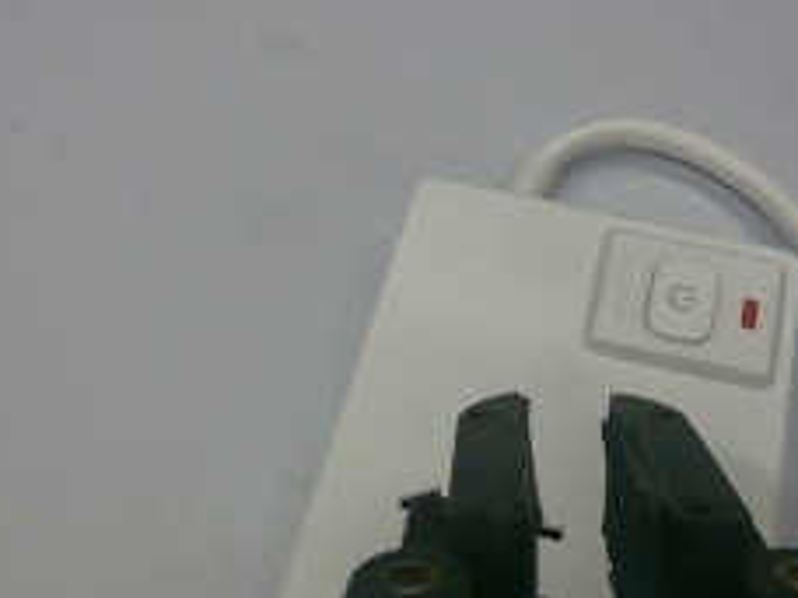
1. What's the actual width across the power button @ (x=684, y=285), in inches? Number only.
0.5
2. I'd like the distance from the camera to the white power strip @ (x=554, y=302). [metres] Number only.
0.153
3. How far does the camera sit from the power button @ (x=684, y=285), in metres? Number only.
0.151
